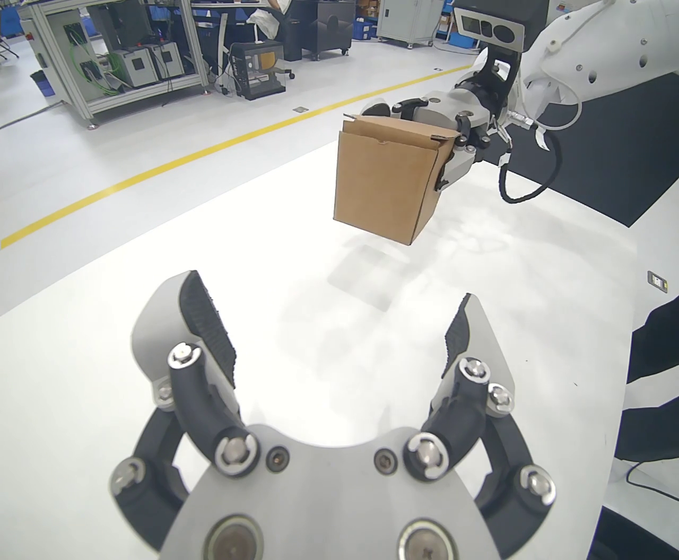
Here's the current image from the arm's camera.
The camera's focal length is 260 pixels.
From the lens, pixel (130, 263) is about 13.1 in away.
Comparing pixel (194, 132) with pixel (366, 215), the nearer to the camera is pixel (366, 215).
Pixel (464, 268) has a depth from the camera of 13.7 in.
